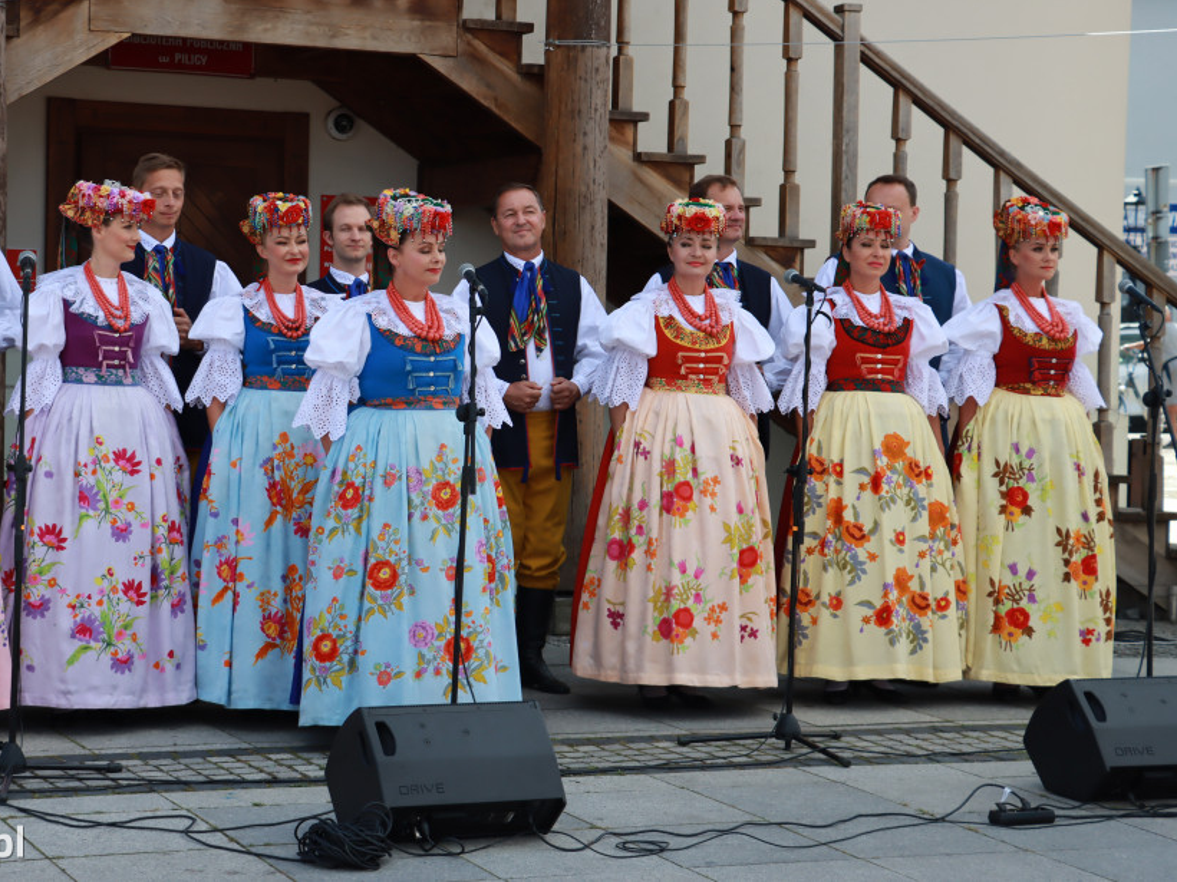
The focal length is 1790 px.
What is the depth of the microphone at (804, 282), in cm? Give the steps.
Opposite edges: (785, 270), (824, 291)
Actual size across the line of sight ~ 13.1 cm
Size in pixels = sqrt((824 - 785)**2 + (291 - 270)**2) = 44 px
Depth = focal length * actual size / size in pixels = 1790 * 13.1 / 44 = 532.9 cm
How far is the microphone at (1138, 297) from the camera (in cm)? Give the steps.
Opposite edges: (1124, 277), (1162, 313)
Actual size across the line of sight ~ 16.7 cm
Size in pixels = sqrt((1162 - 1124)**2 + (313 - 277)**2) = 52 px
Depth = focal length * actual size / size in pixels = 1790 * 16.7 / 52 = 574.9 cm
